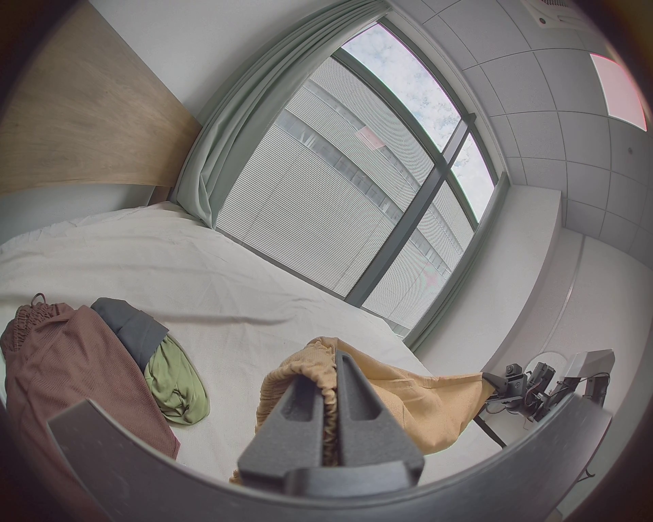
[INFO] greater camera distance (point (451,203), point (252,223)): point (451,203)
[INFO] depth to point (193,374): 221 mm
[INFO] point (270,224) depth: 1152 mm
